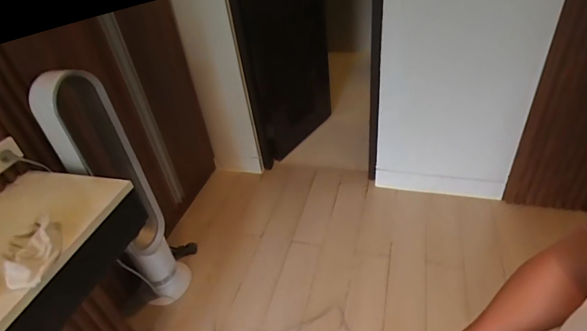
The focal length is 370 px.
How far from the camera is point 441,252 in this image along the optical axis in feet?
5.233

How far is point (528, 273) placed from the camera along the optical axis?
0.454 m

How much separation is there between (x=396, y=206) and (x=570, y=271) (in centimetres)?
158.2

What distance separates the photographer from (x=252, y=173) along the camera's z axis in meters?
2.136

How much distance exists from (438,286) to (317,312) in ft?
1.754

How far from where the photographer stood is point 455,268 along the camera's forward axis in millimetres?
1582

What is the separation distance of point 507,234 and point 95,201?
5.570 ft

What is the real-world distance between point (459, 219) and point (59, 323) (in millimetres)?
1603

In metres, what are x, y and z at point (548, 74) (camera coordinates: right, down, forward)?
(1.093, -0.391, 1.584)

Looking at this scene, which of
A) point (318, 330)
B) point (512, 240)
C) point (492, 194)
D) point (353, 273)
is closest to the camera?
point (318, 330)

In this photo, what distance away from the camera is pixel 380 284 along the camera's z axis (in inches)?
59.45

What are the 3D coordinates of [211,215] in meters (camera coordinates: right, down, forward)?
(-0.409, 0.250, 1.831)

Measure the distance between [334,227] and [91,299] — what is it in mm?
1062

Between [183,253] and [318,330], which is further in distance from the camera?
[183,253]

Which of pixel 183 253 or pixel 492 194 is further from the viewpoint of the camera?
pixel 492 194

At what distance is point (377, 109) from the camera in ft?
7.145

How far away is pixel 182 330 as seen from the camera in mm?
1426

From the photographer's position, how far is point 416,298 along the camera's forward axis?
1493 millimetres

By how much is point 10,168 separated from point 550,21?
2294mm

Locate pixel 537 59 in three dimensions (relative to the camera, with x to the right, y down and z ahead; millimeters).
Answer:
(1223, -532, 1849)

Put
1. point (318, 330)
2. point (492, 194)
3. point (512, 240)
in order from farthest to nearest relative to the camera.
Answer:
point (492, 194) > point (512, 240) > point (318, 330)

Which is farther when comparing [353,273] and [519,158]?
[519,158]

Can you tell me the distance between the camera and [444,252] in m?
1.595
